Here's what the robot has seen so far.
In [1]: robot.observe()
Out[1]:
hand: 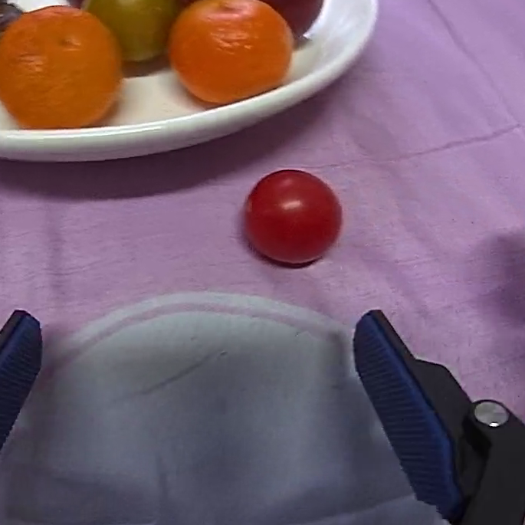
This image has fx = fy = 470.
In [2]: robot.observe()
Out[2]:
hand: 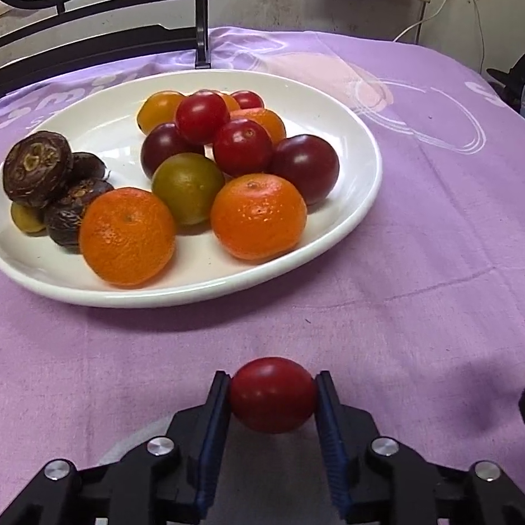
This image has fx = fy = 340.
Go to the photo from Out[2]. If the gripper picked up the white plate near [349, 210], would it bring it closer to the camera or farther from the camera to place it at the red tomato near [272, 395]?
closer
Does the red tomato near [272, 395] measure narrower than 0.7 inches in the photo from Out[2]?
no
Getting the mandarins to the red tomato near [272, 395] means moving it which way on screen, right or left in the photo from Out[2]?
right
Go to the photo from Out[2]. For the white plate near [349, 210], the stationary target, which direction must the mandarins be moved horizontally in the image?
right
